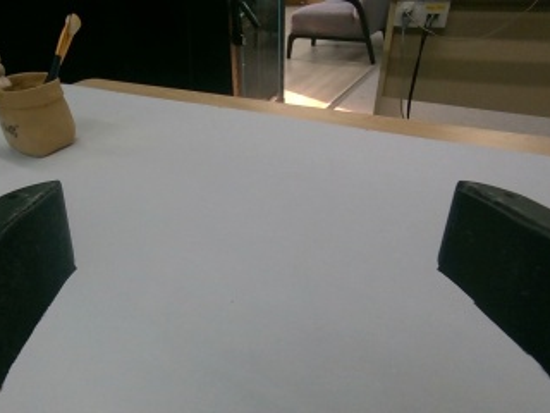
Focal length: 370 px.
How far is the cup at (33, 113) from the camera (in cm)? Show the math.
Actual size: about 7.4 cm
Endpoints: (0, 124), (65, 103)
Apparent size = sqrt((65 - 0)^2 + (124 - 103)^2) = 68 px
Distance = focal length * actual size / apparent size = 370 * 7.4 / 68 = 40.3 cm
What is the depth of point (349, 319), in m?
0.214
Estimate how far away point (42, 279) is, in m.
0.077
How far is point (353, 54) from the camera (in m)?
3.517
